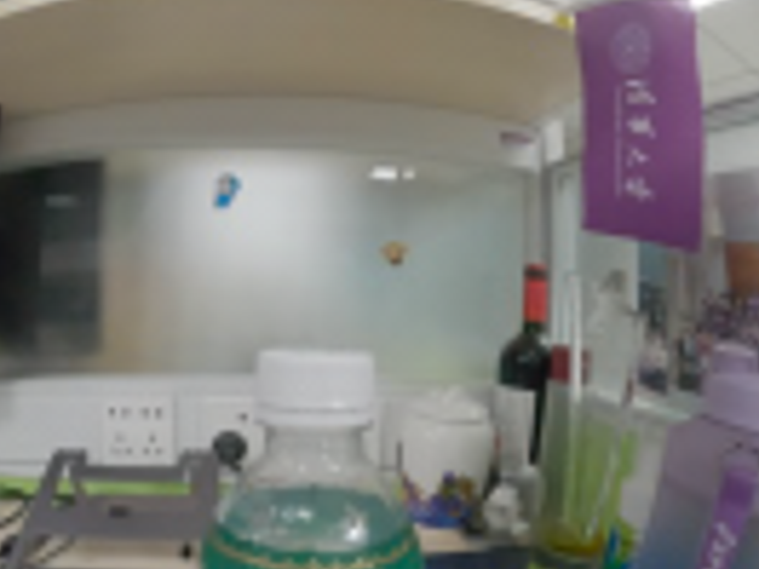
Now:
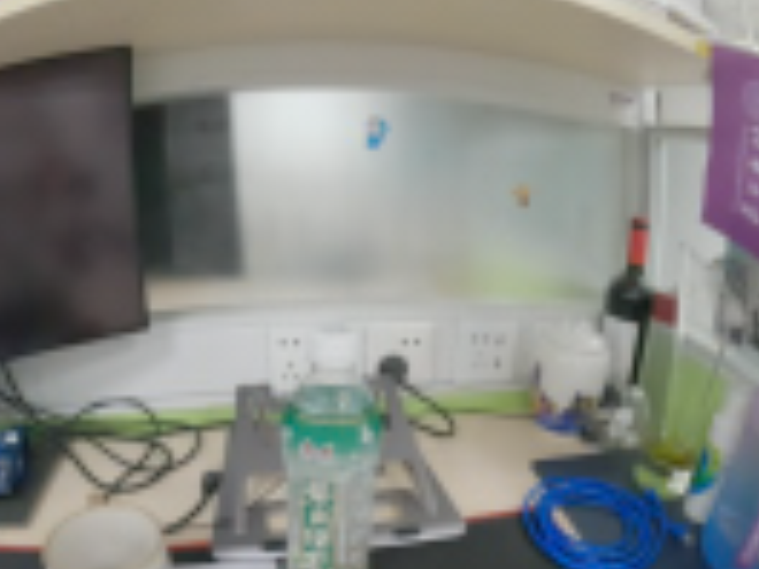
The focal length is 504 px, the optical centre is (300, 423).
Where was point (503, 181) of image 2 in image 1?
[369, 239]
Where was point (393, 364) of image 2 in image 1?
[228, 441]
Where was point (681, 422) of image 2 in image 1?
[584, 501]
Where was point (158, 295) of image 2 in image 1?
[8, 356]
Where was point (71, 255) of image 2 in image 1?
out of view
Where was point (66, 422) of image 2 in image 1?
out of view
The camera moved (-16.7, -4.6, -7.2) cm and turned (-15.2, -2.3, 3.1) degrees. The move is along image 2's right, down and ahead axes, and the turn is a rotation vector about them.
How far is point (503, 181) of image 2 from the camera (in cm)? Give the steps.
Match in image 1: (369, 239)
Lens distortion: too large to triangulate
Estimated depth ≈ 53.3 cm
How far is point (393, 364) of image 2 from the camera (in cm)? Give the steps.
Match in image 1: (228, 441)
Lens distortion: small
Without the rotation = (228, 441) rotated by (15.2, 2.3, -3.1) degrees = (245, 309)
Shift in x = 245 − 393 = -148 px
Pixels from centre = 245 − 300 = -55 px
Depth = (focal length × move right − pixels from centre × move ahead) / shift = (504 × (-16.7) − (-55) × (-7.2)) / (-148) = (-8416.8 − 396) / (-148) = -8812.8 / (-148) = 59.5 cm
